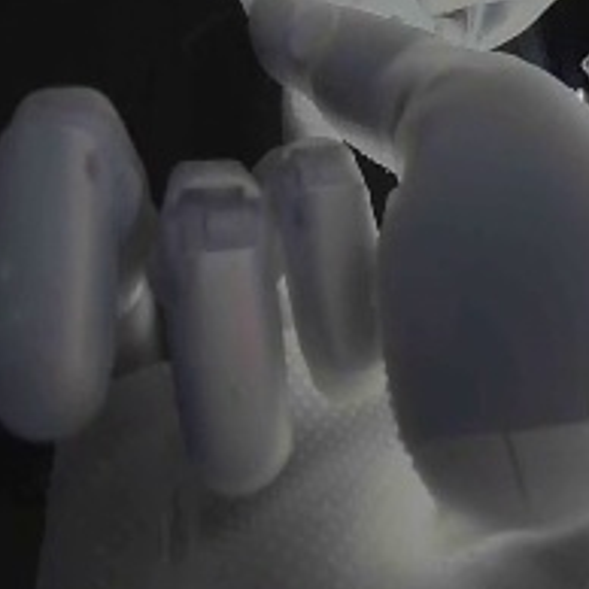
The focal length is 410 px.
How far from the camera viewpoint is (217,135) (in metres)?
0.636

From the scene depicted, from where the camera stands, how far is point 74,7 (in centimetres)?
45.1

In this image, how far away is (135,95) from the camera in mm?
537

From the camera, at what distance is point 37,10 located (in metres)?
0.421

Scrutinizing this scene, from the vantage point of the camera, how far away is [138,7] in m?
0.512

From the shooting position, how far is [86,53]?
47.8cm

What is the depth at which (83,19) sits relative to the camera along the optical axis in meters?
0.464

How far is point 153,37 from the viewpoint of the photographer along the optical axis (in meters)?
0.537

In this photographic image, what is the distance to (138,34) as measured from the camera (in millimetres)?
521
